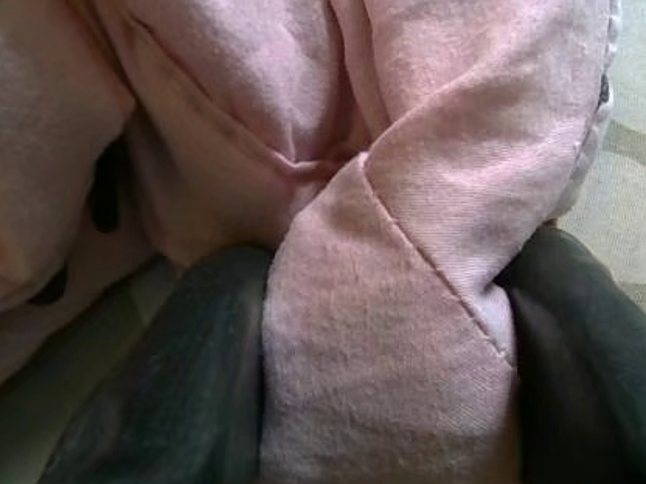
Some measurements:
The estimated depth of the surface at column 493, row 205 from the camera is 7.7 cm.
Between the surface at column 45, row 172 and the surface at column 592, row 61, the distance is 7.8 cm.
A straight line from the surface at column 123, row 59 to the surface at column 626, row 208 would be 9.5 cm long.
